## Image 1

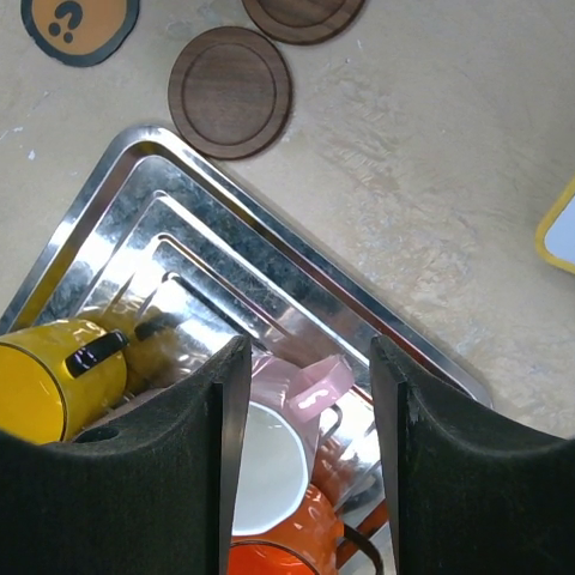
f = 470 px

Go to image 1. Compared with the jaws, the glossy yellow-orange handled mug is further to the left in the image.
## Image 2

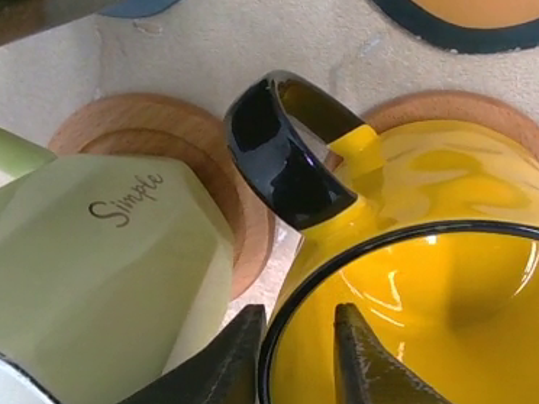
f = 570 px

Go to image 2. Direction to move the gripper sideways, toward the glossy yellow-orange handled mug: right.
